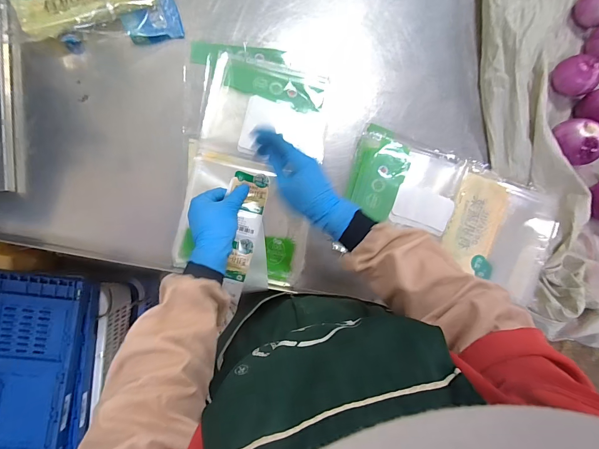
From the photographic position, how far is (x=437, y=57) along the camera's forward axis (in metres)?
0.604

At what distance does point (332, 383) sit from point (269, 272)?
291 mm

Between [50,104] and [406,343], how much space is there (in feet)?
2.115

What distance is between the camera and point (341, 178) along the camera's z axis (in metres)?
0.566

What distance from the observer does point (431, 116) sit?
0.603 m

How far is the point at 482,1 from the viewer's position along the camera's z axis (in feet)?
1.992

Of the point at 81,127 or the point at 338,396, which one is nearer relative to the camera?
the point at 338,396

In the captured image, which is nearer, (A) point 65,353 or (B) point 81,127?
(B) point 81,127

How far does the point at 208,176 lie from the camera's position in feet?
1.749

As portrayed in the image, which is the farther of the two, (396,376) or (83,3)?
(83,3)

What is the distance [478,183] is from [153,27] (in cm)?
63.3

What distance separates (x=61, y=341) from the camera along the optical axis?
0.687 metres

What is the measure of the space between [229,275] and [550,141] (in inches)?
23.95

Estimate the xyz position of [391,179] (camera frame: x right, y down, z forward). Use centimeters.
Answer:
(16.4, -8.0, 56.2)

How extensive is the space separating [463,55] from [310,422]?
68.7cm

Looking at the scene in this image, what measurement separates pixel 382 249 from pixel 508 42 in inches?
18.93

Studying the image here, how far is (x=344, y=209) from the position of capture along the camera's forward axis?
428 mm

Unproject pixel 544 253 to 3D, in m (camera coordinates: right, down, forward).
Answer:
(0.432, 0.051, 0.557)

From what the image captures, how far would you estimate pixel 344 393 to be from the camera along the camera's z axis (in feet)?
0.882

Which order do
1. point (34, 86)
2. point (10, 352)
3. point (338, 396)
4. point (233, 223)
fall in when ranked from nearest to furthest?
point (338, 396)
point (233, 223)
point (34, 86)
point (10, 352)

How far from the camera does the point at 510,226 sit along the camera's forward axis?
23.18 inches

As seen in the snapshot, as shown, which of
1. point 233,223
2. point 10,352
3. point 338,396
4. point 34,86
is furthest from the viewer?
point 10,352

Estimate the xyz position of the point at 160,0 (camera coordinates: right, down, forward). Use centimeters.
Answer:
(-23.3, -37.4, 52.8)
